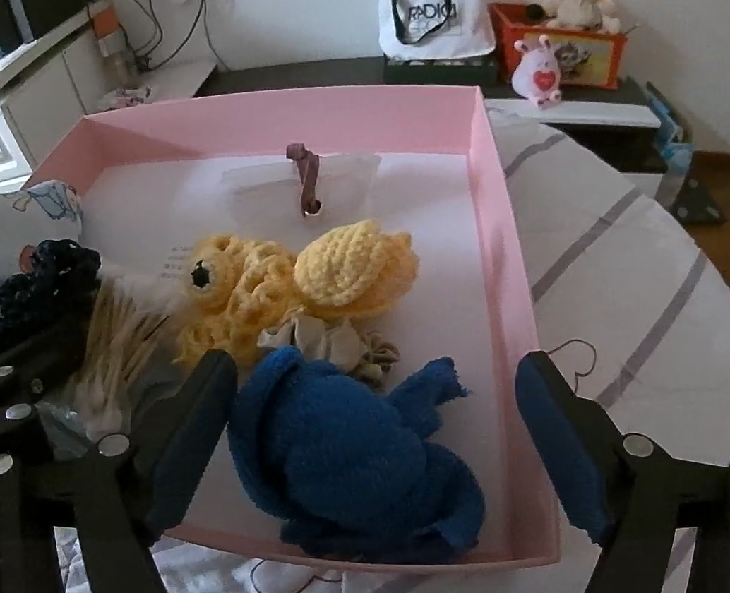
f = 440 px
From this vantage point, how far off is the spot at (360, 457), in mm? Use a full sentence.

The camera sees the spot at (360, 457) at a depth of 113 mm.

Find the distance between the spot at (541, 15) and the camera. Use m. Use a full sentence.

The spot at (541, 15) appears at a camera distance of 0.966 m.

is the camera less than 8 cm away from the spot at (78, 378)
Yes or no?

No.

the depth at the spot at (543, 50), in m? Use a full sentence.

The spot at (543, 50) is at a depth of 0.870 m.

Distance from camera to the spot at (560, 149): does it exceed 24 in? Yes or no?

No.

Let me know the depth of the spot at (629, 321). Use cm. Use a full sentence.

The z-distance from the camera to the spot at (629, 321) is 18.8 cm.

